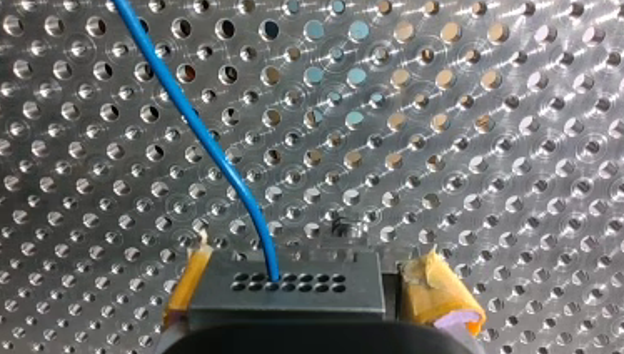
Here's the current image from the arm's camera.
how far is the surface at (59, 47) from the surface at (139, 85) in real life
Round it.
approximately 4 centimeters
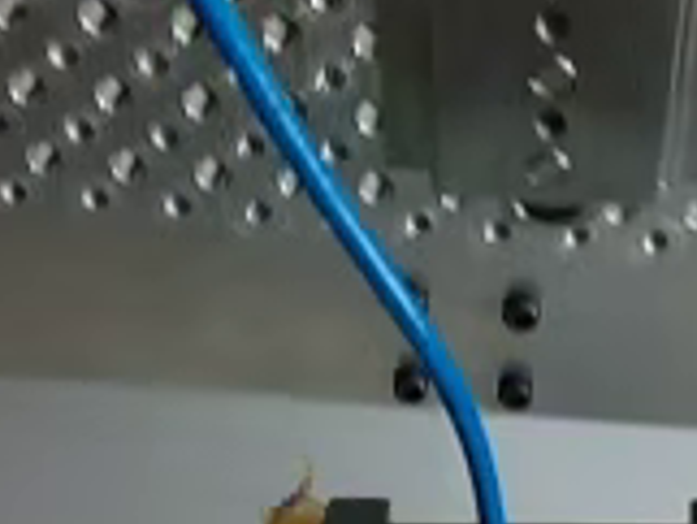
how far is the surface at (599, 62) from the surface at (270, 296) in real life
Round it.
approximately 20 centimeters
